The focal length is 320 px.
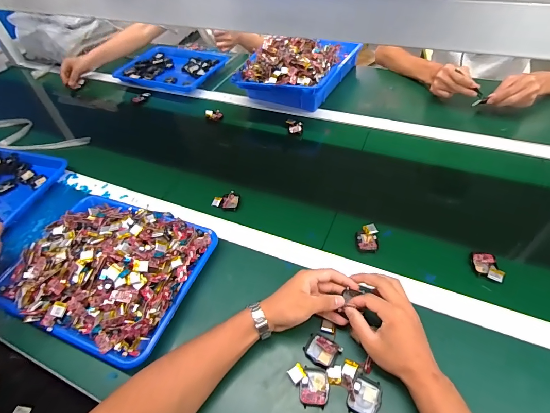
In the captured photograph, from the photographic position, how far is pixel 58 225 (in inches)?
22.80

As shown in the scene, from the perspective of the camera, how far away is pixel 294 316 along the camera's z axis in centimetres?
44.0

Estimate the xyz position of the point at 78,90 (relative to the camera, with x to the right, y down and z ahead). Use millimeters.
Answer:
(-652, -386, 1054)

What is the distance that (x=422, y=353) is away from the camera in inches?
15.12

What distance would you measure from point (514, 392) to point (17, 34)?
5.337 ft

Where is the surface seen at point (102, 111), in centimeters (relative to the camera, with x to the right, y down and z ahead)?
(-71.6, -39.6, 132.0)

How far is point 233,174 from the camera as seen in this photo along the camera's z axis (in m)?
1.278

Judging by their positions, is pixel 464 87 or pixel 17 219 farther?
pixel 464 87

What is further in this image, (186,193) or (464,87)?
(186,193)

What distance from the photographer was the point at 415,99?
2.892 feet

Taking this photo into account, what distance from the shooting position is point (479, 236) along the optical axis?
0.909 metres

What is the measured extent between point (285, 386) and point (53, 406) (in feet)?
1.543

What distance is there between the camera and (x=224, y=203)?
2.140ft

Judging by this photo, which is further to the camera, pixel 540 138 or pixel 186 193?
pixel 186 193

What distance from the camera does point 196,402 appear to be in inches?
16.04

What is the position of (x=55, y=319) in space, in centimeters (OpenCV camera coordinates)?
(-33.4, 17.2, 49.2)

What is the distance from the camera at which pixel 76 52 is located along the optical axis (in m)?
1.088

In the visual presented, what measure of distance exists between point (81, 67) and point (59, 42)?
123 mm

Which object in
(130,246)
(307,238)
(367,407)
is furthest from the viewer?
(307,238)

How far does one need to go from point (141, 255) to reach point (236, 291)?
0.165 m

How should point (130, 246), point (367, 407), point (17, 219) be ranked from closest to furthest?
point (367, 407) → point (130, 246) → point (17, 219)

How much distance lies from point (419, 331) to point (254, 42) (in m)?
1.023

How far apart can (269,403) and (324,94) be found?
2.323ft
